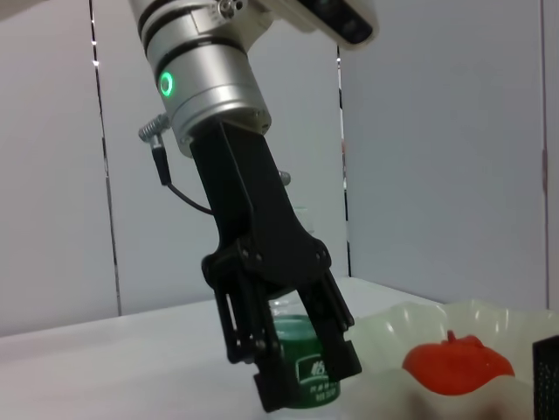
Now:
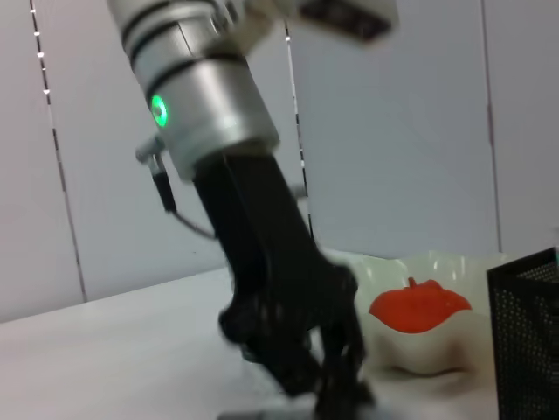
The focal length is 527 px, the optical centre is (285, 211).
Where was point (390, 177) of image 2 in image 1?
[435, 215]
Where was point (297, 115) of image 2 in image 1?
[343, 142]
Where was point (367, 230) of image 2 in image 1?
[407, 267]
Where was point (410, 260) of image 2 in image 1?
[451, 306]
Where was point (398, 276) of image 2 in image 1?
[437, 324]
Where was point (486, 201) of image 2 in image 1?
[536, 251]
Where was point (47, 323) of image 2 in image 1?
[81, 335]
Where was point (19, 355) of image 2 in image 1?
[50, 367]
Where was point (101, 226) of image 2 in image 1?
[142, 241]
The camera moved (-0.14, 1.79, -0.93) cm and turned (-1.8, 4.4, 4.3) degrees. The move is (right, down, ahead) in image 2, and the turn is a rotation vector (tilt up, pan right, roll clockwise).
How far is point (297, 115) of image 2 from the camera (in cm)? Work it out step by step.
Match in image 1: (343, 142)
Lens distortion: small
Corrected for the turn = (343, 142) rotated by (1.8, -4.4, -4.3) degrees = (297, 123)
Disparity in y = 123 − 115 = 8 px, too small to triangulate
Estimated depth ≈ 97.0 cm
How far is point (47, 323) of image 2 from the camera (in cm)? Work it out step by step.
Match in image 1: (81, 335)
Lens distortion: small
Corrected for the turn = (81, 335) rotated by (1.8, -4.4, -4.3) degrees = (44, 338)
Disparity in y = 338 − 323 = 15 px
Pixels from centre = 338 − 211 = 127 px
Depth = (focal length × move down − pixels from centre × move ahead) ÷ disparity = (527 × 1.79 − 127 × (-0.93)) ÷ 15 = (943.33 − (-118.11)) ÷ 15 = 1061.44 ÷ 15 = 70.8 cm
